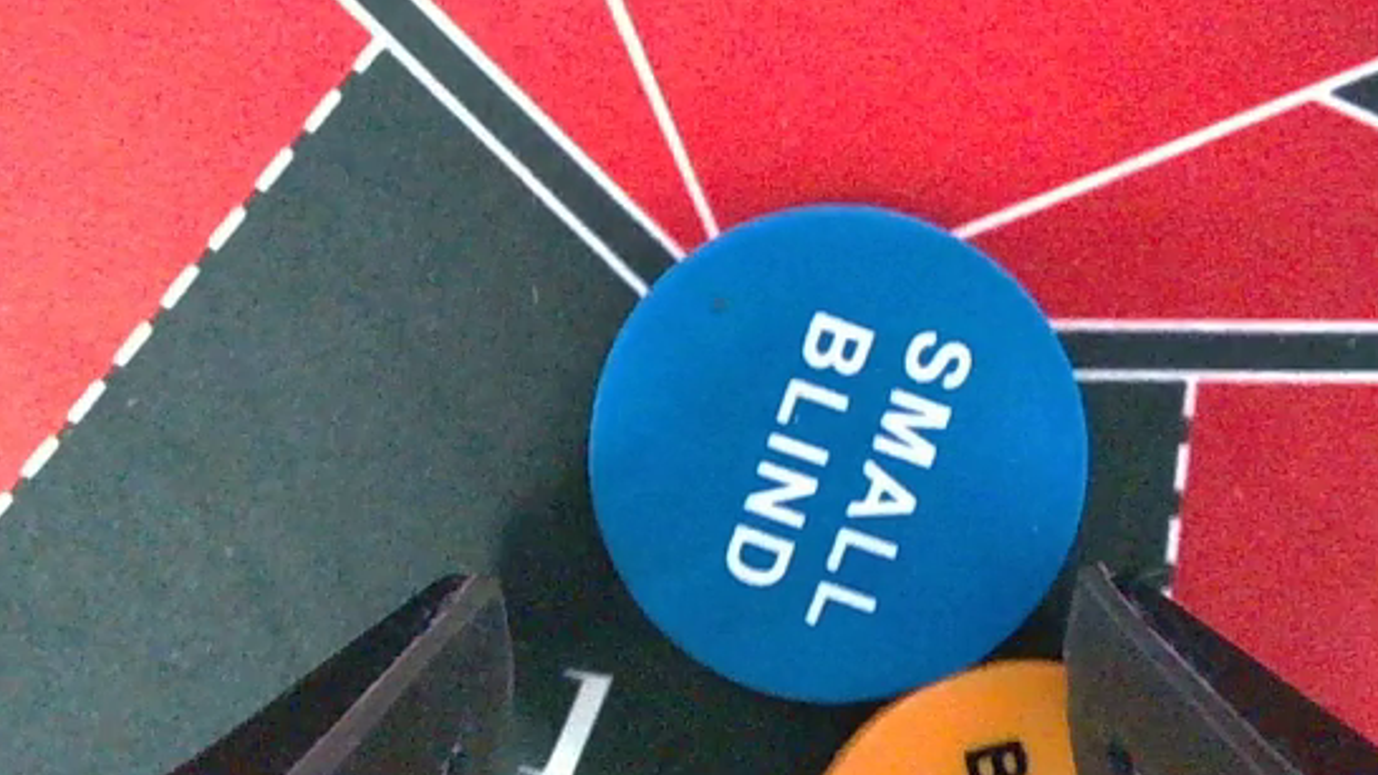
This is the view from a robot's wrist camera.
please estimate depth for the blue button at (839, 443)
9.4cm
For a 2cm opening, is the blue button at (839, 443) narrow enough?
No
